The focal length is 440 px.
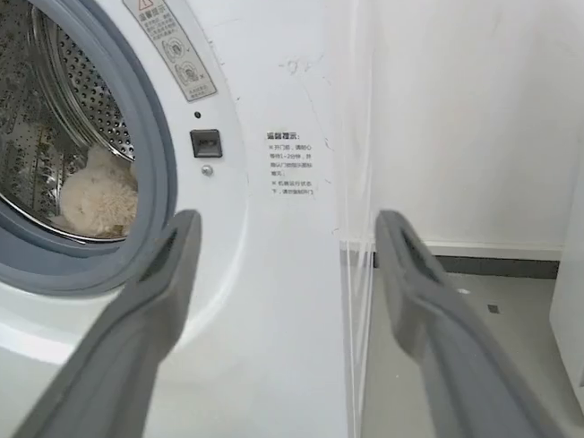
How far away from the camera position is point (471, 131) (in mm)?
759

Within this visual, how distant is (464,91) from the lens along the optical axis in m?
0.727

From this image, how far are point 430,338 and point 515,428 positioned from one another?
0.068 feet

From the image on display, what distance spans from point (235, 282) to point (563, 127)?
0.640 metres

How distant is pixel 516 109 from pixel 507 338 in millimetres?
382

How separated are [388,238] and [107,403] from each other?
0.066m

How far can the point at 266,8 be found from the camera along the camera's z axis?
9.95 inches

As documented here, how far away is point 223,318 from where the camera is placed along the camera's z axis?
0.389m

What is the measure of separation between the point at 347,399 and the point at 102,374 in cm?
38.6

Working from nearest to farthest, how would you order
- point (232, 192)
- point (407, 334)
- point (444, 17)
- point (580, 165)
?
point (407, 334) → point (232, 192) → point (580, 165) → point (444, 17)

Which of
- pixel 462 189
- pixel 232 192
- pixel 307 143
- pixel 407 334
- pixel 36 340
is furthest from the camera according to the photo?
pixel 462 189

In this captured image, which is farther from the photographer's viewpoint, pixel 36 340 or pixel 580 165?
pixel 580 165

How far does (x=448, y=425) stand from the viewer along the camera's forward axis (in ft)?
0.237

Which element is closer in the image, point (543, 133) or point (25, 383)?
point (25, 383)

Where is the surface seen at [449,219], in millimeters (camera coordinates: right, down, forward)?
(304, 0, 861)

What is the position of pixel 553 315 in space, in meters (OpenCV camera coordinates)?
(0.419, 0.154, 0.716)

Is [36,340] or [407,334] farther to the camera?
[36,340]

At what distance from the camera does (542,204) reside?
0.797 metres

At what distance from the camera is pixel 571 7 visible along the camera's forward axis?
2.067 feet

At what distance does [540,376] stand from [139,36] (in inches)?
28.39

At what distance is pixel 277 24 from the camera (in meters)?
0.256

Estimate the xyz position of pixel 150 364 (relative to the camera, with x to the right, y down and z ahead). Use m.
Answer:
(-0.025, 0.025, 0.078)

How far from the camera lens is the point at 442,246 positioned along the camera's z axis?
89.2 centimetres
